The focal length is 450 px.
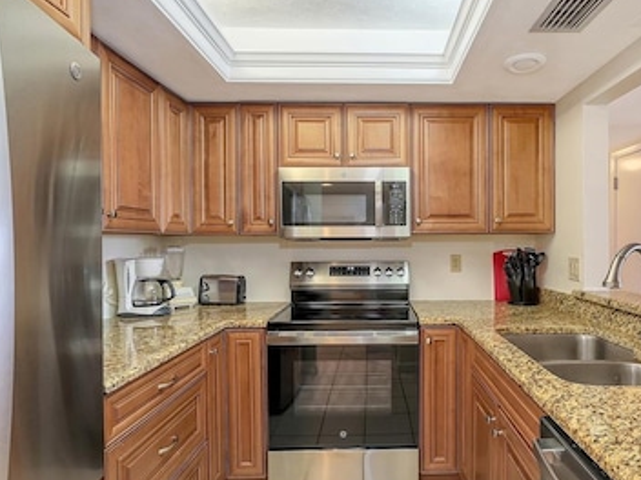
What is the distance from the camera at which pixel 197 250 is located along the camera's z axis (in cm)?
305

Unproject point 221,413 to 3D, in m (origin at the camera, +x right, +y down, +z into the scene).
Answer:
(-0.46, 0.85, 2.31)

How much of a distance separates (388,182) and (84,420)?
1.87 meters

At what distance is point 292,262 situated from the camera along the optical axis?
2918mm

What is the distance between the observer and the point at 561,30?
5.23 feet

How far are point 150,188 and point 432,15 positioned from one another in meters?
1.61

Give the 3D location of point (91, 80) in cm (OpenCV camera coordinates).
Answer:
(-50, -36, 111)

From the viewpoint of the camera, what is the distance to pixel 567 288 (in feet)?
7.65

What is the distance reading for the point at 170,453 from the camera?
181cm

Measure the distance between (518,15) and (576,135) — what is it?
102 cm

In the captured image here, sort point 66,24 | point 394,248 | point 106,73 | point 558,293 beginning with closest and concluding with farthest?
point 66,24, point 106,73, point 558,293, point 394,248

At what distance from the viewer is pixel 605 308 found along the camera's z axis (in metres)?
1.86

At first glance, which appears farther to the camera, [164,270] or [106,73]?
[164,270]

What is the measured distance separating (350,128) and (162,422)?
1.76 m

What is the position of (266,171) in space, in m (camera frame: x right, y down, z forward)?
(-0.28, -0.40, 2.70)

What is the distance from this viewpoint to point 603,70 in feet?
6.37

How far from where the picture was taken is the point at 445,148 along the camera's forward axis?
2.58m

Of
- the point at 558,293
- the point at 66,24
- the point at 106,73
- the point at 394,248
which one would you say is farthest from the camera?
the point at 394,248

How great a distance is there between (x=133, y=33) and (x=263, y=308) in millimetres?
1549

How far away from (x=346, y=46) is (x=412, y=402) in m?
1.87

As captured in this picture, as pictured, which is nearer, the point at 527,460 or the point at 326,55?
the point at 527,460

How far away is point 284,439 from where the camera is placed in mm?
2308

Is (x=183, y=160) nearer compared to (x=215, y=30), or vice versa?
(x=215, y=30)
